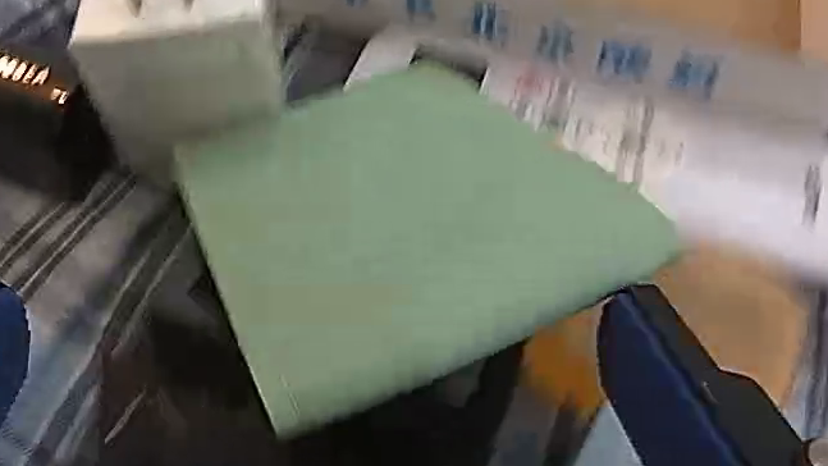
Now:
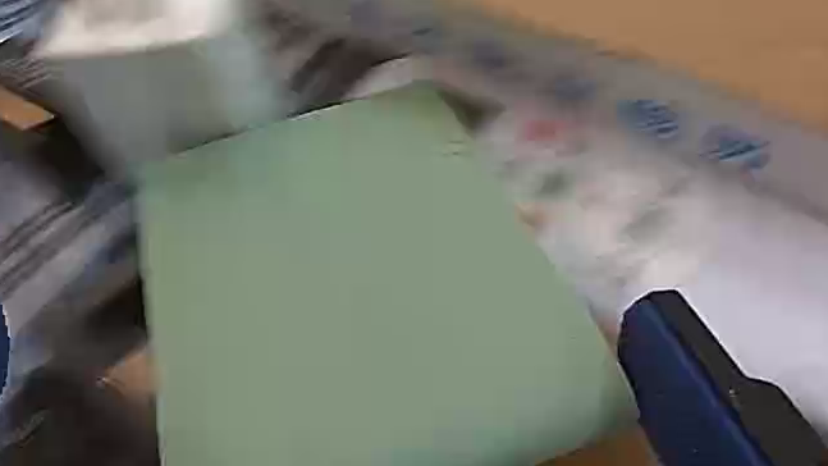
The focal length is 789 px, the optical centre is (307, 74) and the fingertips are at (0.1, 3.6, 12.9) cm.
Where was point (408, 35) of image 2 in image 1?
[397, 6]
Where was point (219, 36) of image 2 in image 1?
[259, 12]
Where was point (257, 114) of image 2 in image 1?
[279, 87]
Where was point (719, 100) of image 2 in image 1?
[680, 34]
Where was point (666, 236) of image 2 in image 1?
[648, 149]
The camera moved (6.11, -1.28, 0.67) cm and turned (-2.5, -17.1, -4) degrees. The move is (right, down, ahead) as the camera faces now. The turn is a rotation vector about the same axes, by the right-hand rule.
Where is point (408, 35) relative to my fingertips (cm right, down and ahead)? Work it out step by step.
Match in image 1: (397, 6)
Lens distortion: small
Corrected for the turn = (397, 6) rotated by (2.5, 17.1, 4) degrees = (659, -21)
Parallax in x = 659 - 408 = 251 px
Pixels from centre = 659 - 307 = 352 px
Depth = (focal length * move right - pixels from centre * move ahead) / parallax = (789 * 6.11 - 352 * 0.67) / 251 = (4820.79 - 235.84) / 251 = 4584.95 / 251 = 18.3 cm
Right of the camera = (x - centre x) * depth / focal length = (408 - 307) * 18.3 / 789 = 2.3 cm
Down from the camera = (y - centre y) * depth / focal length = (35 - 74) * 18.3 / 789 = -0.9 cm
From the fingertips = (right, down, depth) - fingertips = (2.3, -0.9, 18.3) - (0.1, 3.6, 12.9) = (2.2, -4.5, 5.4) cm
If I closed now, would that point be between the fingertips? no
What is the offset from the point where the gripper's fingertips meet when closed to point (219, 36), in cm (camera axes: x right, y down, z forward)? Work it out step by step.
Match in image 1: (259, 12)
Lens distortion: small
Corrected for the turn = (259, 12) rotated by (2.5, 17.1, 4) degrees = (504, -20)
Parallax in x = 504 - 219 = 285 px
Pixels from centre = 504 - 307 = 197 px
Depth = (focal length * move right - pixels from centre * move ahead) / parallax = (789 * 6.11 - 197 * 0.67) / 285 = (4820.79 - 131.99) / 285 = 4688.8 / 285 = 16.5 cm
Right of the camera = (x - centre x) * depth / focal length = (219 - 307) * 16.5 / 789 = -1.8 cm
Down from the camera = (y - centre y) * depth / focal length = (36 - 74) * 16.5 / 789 = -0.8 cm
From the fingertips = (right, down, depth) - fingertips = (-1.8, -0.8, 16.5) - (0.1, 3.6, 12.9) = (-1.9, -4.4, 3.6) cm
If I closed now, would that point be between the fingertips? no
